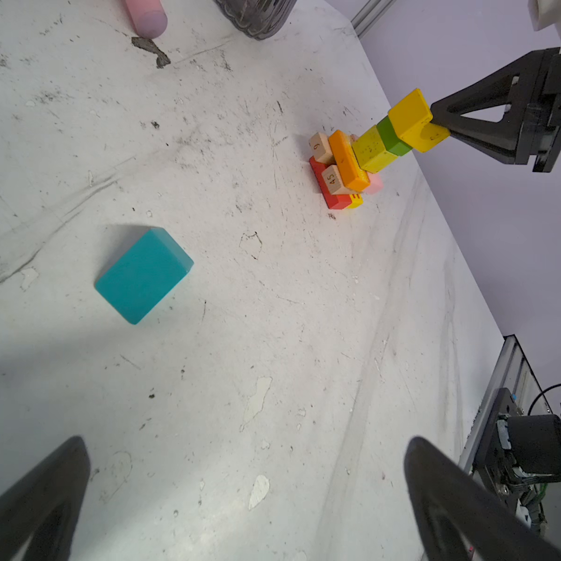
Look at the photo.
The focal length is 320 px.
Shift the hand to face the teal block at [153, 265]: how much over and up or down (cm)? Answer in JSON. Positive means right and up.
Answer:
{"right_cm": -4.9, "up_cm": 1.8}
Determine the lateral and vertical displacement of the end effector required to align it with the orange block at [356, 180] in the gripper frame. [cm] Answer in JSON. Count right and up as positive.
Answer:
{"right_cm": 11.1, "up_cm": 2.6}
How much up or down, in tool terms, separates the jaws' aim from the green block at [396, 147] (cm)? Answer in JSON. Use signs: + is up.
Answer:
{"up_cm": 5.5}
